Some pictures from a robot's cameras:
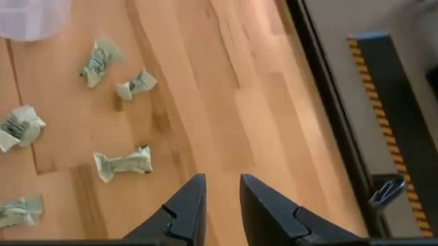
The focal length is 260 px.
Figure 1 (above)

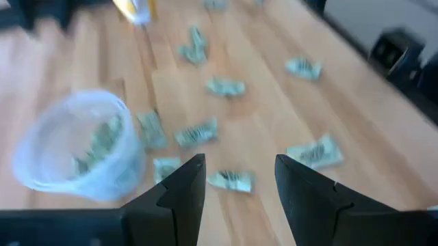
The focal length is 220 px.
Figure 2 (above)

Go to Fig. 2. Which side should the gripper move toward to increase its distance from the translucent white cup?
right
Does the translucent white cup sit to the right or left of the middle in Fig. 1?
left
